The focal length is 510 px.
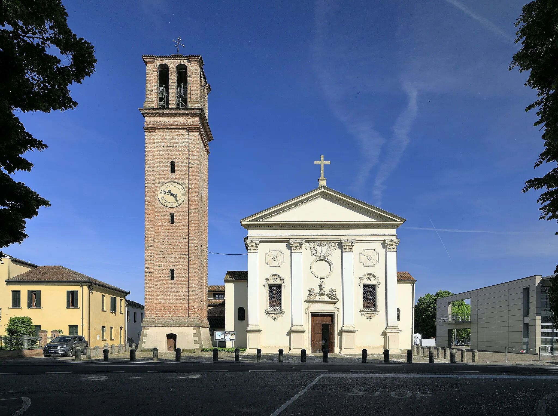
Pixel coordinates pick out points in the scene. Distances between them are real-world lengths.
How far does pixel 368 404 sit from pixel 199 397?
4.23 metres

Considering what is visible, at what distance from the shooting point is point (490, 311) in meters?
51.2

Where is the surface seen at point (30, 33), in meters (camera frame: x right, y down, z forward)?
(-4.91, -3.45, 10.04)

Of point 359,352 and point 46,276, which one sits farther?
point 46,276

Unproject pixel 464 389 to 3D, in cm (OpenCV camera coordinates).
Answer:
(517, 507, 1418)

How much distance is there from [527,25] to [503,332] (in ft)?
137

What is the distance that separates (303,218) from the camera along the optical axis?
35719mm

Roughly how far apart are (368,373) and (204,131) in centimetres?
2515

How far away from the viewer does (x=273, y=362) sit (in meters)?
26.5

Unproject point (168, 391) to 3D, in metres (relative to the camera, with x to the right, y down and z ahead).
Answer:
(-3.02, 5.04, 13.95)

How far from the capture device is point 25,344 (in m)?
34.4

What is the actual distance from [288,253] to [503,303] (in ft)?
81.3

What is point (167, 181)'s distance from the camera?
3566 centimetres

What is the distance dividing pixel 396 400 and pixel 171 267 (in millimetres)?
24586

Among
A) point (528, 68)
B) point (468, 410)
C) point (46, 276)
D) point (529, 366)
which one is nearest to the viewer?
point (468, 410)

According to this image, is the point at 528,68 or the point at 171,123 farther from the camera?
the point at 171,123

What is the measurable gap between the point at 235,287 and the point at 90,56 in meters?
28.8

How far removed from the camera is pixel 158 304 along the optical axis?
34.5 meters

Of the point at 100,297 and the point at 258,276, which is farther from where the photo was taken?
the point at 100,297

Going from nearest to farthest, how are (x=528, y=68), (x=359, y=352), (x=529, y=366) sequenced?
(x=528, y=68) < (x=529, y=366) < (x=359, y=352)

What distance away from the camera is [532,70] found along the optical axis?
1300 centimetres

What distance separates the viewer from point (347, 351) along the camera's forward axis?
3372cm

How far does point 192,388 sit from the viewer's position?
1446 centimetres
